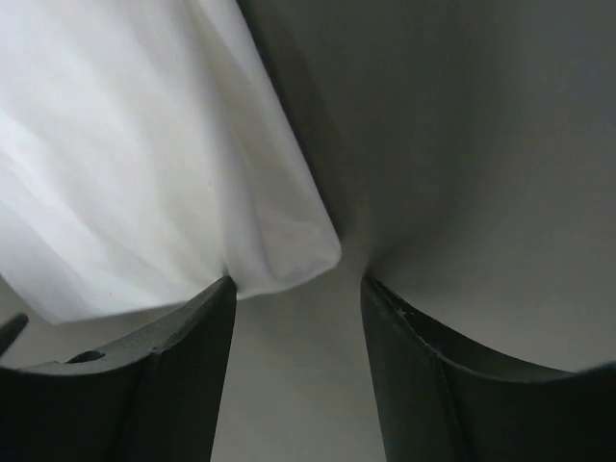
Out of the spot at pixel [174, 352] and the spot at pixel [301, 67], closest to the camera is the spot at pixel [174, 352].
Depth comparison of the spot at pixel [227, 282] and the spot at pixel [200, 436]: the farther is the spot at pixel [227, 282].
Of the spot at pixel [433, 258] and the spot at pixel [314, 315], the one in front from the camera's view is the spot at pixel [433, 258].
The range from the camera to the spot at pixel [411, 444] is 8.4 centimetres.
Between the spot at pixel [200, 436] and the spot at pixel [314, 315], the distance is 8.5 centimetres.
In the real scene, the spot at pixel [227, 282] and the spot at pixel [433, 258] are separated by 7.4 centimetres, point to point.
